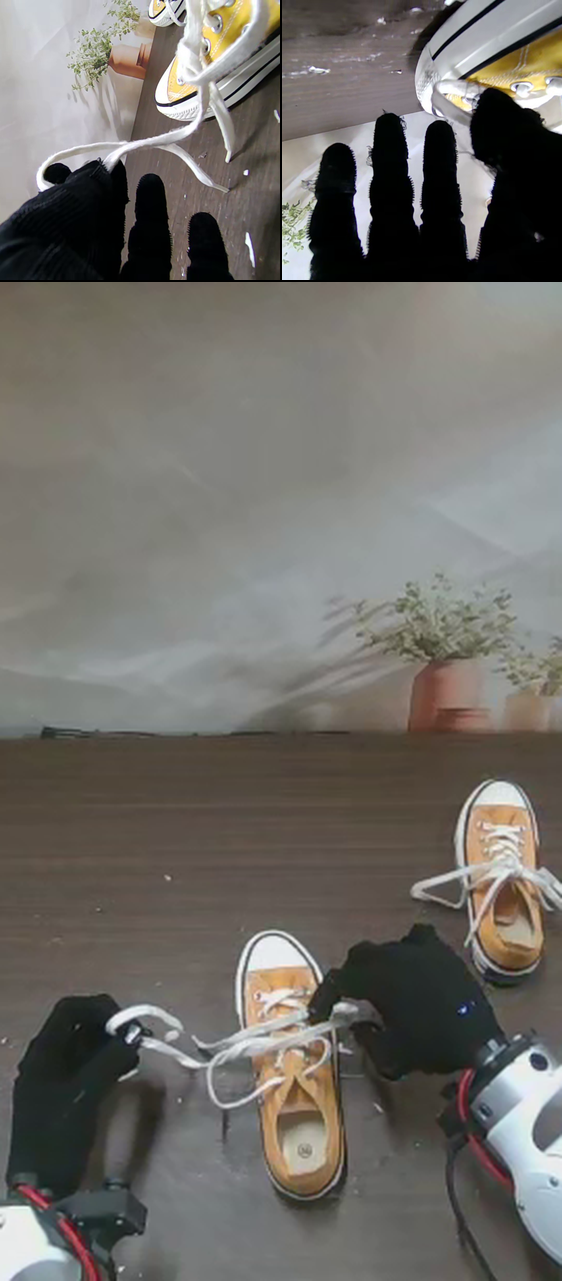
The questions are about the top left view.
**Is it point column 245, row 121 or point column 177, row 188 that's closer to the camera?**
Pretty sure it's point column 245, row 121.

**Is it point column 134, row 98 or point column 147, row 183 that's closer to the camera?**
Pretty sure it's point column 147, row 183.

**Depth to point column 3, row 66, please.**
That's 48.7 centimetres.

